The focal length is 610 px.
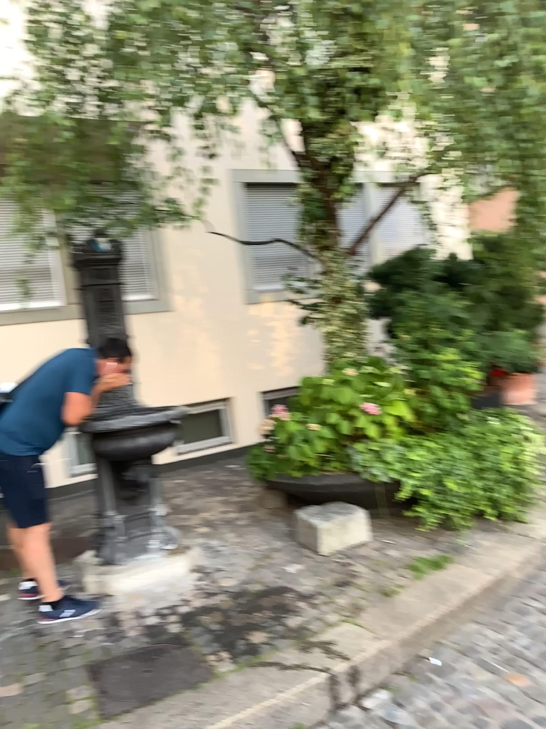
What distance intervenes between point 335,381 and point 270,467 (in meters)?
0.80

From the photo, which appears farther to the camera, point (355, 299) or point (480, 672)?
point (355, 299)

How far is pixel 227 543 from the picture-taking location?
161 inches

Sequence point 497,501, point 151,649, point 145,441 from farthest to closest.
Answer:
point 497,501, point 145,441, point 151,649

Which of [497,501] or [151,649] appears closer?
[151,649]

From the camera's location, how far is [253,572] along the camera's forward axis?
11.8ft

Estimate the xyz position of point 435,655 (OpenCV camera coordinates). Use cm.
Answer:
(75, 136, 283)

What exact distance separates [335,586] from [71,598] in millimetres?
1509

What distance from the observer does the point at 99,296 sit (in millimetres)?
3766

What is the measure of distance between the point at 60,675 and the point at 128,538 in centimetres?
113

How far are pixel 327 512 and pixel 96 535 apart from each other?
1.51m

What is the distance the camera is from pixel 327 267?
486cm

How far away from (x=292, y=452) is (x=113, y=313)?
1487 mm

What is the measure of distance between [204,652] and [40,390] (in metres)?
1.53

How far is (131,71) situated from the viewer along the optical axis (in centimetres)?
232

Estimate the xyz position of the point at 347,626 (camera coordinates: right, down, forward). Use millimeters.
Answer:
(351, 1271, 2930)

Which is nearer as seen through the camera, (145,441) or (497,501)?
(145,441)

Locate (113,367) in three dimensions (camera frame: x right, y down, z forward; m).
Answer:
(-0.91, 0.03, 3.43)

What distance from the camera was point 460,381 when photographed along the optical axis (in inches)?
157

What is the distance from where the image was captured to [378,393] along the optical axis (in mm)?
4012

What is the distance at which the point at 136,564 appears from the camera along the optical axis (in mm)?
3711

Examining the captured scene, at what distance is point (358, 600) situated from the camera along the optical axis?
318 cm

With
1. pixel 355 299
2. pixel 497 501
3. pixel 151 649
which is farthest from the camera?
pixel 355 299
